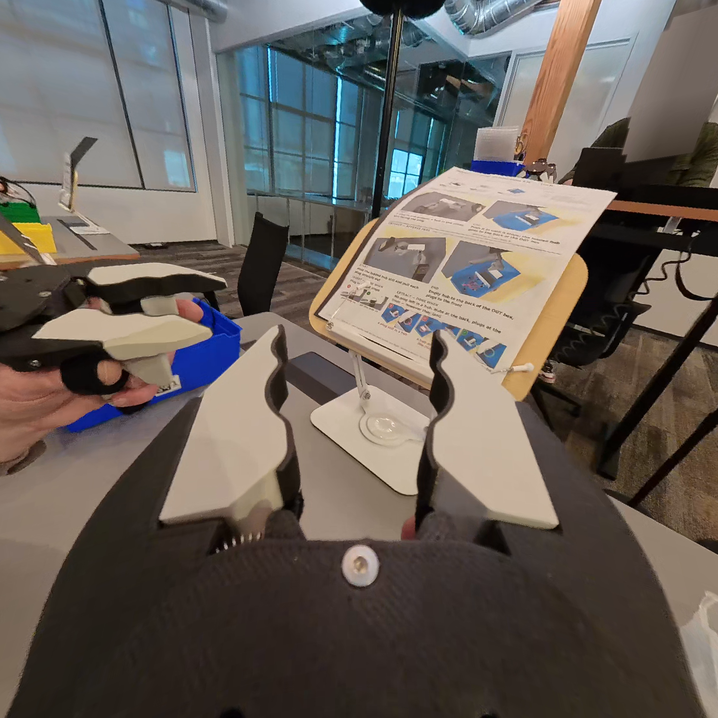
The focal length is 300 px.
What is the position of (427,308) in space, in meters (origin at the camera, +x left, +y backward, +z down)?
(-0.093, -0.410, -0.069)

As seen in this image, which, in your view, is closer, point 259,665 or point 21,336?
point 259,665

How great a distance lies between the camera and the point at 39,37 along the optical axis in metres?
3.12

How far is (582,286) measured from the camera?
1.139 feet

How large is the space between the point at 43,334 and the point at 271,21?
4.73 m

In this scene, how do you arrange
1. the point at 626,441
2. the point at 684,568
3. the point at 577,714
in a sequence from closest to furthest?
the point at 577,714
the point at 684,568
the point at 626,441

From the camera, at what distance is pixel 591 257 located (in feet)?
5.49

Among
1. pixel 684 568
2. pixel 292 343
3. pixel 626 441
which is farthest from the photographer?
pixel 626 441

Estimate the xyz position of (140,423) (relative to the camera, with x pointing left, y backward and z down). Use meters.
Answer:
(0.348, -0.479, 0.103)

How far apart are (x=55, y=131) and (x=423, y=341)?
5.35 meters

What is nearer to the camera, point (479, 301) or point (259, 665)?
point (259, 665)

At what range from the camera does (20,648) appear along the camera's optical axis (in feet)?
0.83

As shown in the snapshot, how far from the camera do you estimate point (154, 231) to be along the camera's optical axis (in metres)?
4.47

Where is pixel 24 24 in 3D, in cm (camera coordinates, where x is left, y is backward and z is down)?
(335.7, -302.0, -335.7)

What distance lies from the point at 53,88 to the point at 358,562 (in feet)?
18.27

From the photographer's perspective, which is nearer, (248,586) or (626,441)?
(248,586)

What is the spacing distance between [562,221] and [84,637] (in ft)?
1.72

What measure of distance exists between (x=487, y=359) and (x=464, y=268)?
0.14 metres

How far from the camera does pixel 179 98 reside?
13.456 ft

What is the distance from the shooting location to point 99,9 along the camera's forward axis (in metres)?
3.31

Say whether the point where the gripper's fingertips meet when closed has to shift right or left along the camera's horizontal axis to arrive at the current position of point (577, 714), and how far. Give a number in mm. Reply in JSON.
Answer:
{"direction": "right", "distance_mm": 26}

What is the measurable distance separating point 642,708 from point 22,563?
487mm

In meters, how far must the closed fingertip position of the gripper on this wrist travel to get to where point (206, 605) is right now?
0.12

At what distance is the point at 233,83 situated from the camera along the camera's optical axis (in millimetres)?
4222

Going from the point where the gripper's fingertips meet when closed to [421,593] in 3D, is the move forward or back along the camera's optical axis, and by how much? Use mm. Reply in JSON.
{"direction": "back", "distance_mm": 106}

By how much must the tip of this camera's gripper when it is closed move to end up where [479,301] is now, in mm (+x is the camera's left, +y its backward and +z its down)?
(-153, -229, -57)

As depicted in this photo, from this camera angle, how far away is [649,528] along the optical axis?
0.41 m
